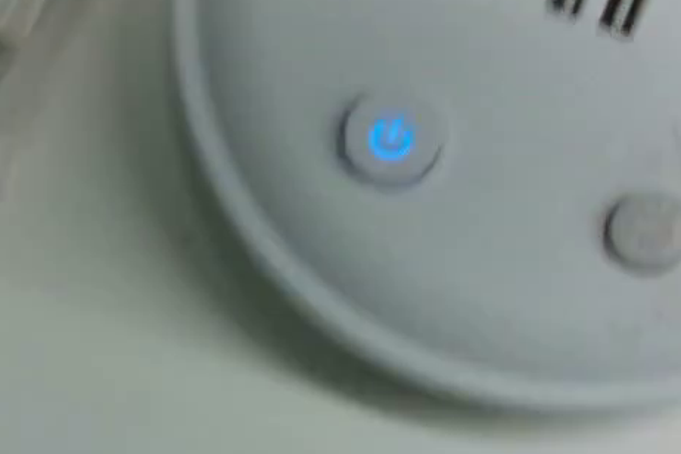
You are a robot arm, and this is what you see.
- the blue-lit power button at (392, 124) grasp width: 1.6 cm
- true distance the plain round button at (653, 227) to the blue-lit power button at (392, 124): 4.4 cm
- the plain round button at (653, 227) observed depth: 20.9 cm
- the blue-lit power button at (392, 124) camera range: 21.3 cm
